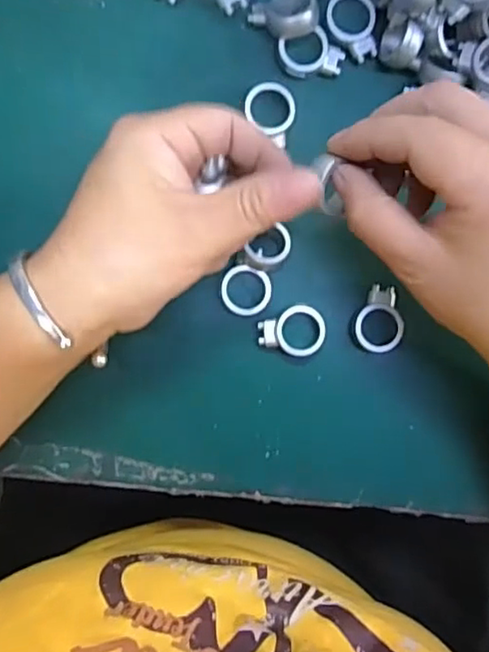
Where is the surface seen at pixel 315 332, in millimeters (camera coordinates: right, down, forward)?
(37, 4, 304)

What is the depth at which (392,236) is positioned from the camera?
0.766 ft

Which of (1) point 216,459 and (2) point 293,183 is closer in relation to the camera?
(2) point 293,183

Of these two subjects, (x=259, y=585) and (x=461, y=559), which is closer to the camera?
(x=259, y=585)

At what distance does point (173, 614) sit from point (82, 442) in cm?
10.1

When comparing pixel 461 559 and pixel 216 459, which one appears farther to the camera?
pixel 461 559

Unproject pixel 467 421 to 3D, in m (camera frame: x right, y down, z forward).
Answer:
(0.121, 0.052, 0.312)

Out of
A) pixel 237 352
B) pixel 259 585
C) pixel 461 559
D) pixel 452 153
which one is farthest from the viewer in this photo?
pixel 461 559

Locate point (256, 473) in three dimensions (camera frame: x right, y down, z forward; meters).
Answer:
(0.007, 0.078, 0.313)

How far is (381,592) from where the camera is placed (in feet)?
1.432

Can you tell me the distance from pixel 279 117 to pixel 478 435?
19.8 centimetres

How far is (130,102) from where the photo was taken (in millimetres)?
308

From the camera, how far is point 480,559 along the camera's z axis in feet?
1.389

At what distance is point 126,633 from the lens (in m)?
0.233

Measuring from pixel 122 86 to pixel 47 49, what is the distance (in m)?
0.040

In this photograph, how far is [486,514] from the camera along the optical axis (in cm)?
31.3

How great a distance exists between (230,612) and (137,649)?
4.8 cm

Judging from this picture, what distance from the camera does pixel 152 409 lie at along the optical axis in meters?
0.310

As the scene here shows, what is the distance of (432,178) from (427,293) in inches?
1.84

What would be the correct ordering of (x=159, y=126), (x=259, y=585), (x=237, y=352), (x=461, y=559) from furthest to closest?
(x=461, y=559) > (x=237, y=352) > (x=259, y=585) > (x=159, y=126)

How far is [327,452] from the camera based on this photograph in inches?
12.42

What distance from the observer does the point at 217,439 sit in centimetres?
31.2

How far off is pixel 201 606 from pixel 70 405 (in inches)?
4.66
